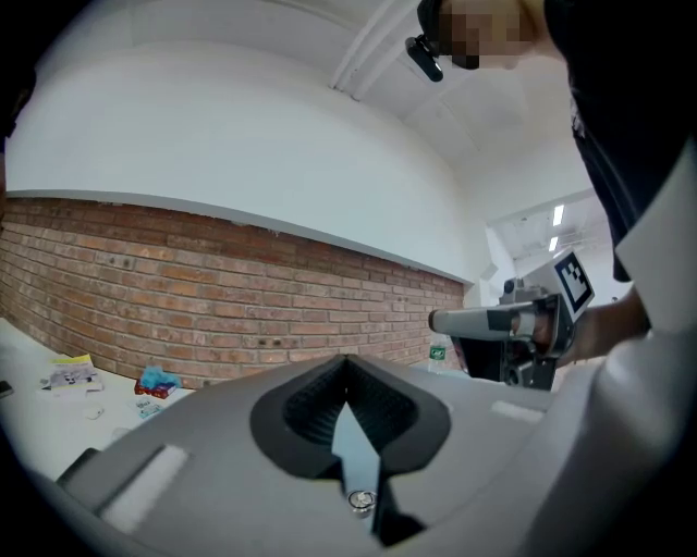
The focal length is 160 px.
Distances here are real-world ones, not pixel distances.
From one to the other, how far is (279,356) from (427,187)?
1.511 meters

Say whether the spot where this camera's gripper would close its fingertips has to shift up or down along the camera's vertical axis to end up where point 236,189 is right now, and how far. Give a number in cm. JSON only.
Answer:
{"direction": "up", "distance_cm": 35.9}

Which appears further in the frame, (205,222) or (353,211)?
(353,211)

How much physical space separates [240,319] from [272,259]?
0.839 feet

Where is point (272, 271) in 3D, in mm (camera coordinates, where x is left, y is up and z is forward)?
(299, 34, 604)

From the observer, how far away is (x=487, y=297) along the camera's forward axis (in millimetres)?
1450

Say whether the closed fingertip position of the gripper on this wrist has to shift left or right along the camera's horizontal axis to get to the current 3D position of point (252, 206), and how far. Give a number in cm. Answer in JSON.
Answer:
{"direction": "left", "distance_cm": 33.3}

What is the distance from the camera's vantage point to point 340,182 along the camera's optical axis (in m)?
0.690

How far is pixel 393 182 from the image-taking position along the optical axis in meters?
0.921

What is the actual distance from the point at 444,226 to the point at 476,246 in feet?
1.867

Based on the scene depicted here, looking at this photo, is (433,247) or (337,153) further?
(433,247)

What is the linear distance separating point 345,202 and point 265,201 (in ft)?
1.113

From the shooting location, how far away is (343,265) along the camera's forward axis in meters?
0.782

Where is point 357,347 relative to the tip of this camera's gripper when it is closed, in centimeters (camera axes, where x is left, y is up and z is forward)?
(-2.9, -27.3, 65.2)

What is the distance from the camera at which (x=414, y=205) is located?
0.999m

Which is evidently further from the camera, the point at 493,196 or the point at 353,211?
the point at 493,196

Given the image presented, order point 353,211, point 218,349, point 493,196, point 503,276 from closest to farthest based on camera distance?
point 218,349
point 353,211
point 493,196
point 503,276

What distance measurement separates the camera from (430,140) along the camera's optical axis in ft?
4.748

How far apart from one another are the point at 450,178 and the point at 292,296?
83.13 inches

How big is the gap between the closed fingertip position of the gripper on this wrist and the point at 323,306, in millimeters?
606

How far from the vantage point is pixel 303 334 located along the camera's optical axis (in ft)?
2.080

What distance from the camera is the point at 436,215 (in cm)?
115.2

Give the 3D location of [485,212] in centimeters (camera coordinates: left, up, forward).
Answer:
(-143.7, 72.2, 139.3)

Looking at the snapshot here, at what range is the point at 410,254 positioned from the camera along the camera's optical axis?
87.3 centimetres

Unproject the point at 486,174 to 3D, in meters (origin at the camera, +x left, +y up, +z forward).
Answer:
(-1.552, 1.210, 1.366)

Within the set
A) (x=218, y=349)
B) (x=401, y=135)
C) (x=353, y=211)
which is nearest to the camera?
(x=218, y=349)

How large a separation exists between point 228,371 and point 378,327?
0.701 metres
